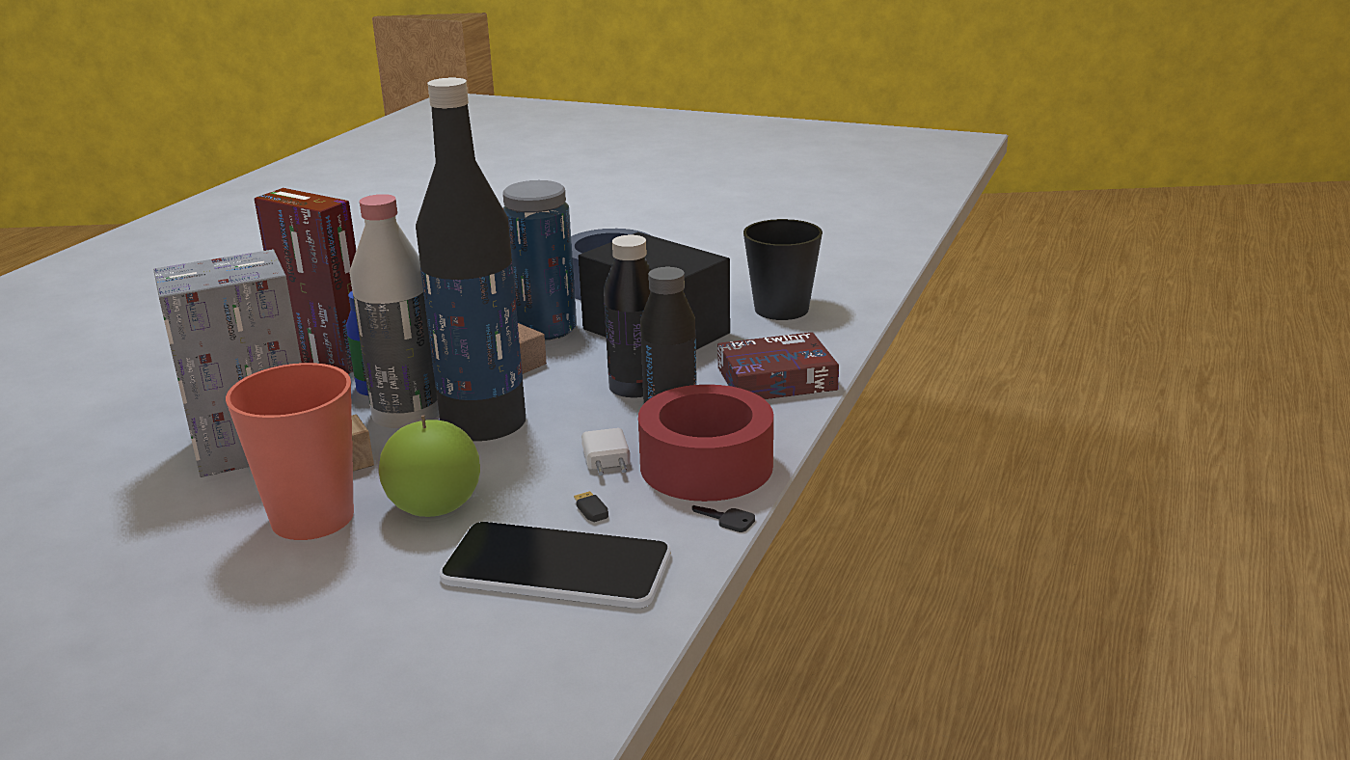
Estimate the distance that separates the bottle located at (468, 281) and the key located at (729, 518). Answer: 286 millimeters.
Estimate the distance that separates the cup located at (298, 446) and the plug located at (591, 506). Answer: 222 millimeters.
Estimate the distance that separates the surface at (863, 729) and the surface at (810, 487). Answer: 660 millimeters.
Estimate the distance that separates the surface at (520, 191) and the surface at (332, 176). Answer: 693 millimeters.
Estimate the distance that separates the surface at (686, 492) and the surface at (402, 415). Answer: 280 millimeters.
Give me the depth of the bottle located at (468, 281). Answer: 993 millimeters.
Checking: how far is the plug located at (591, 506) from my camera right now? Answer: 943 millimeters.
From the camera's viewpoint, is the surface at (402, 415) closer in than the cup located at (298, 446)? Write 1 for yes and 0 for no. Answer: 0
